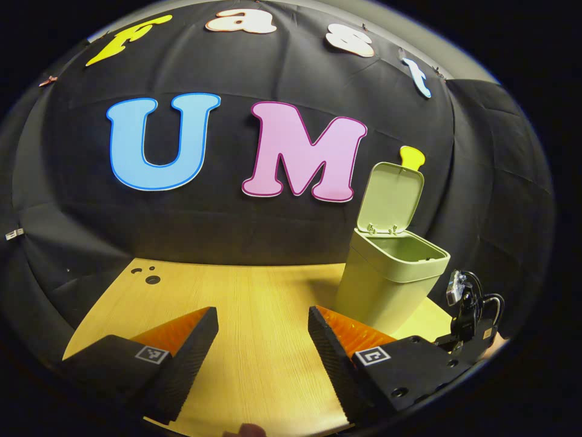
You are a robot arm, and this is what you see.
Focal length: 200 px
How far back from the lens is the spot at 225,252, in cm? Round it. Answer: 60
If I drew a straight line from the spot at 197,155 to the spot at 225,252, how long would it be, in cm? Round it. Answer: 35
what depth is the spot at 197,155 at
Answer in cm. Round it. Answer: 42
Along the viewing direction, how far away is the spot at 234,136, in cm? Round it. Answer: 43
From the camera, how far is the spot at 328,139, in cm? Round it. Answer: 51
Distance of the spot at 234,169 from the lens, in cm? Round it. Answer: 47
